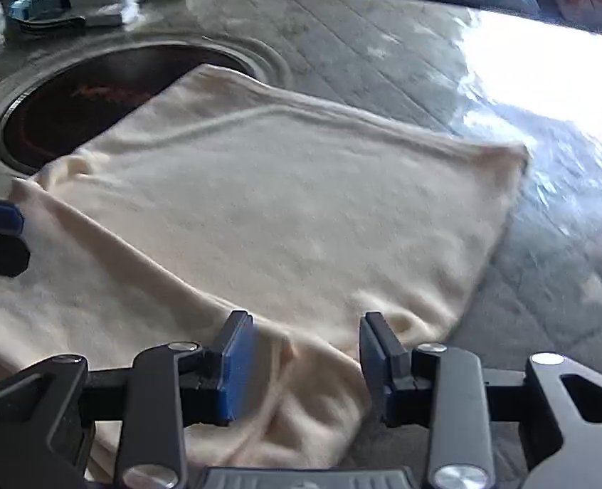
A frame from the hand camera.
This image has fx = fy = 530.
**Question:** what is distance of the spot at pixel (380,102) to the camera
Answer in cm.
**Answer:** 39.4 centimetres

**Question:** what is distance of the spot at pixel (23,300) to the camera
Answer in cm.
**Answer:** 24.2 centimetres

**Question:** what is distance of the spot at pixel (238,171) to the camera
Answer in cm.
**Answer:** 32.9 centimetres

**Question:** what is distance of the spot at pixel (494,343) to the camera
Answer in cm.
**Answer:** 22.9 centimetres

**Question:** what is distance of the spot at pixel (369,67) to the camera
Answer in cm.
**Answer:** 44.3 centimetres

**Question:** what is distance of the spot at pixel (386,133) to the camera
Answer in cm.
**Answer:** 35.8 centimetres

